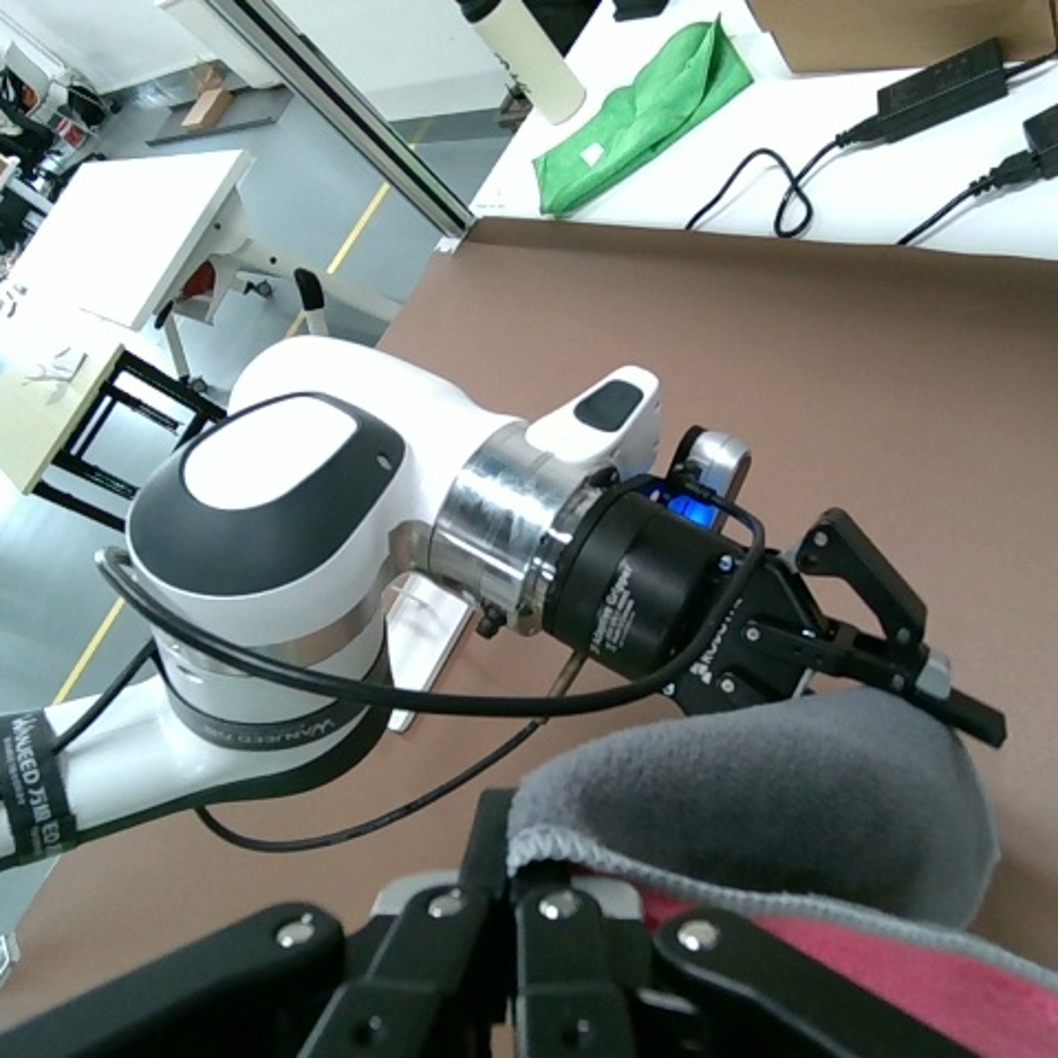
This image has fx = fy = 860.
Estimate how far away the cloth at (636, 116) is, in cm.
98.5
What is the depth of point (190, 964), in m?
0.104
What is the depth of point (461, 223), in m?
1.156
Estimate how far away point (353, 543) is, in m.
0.317
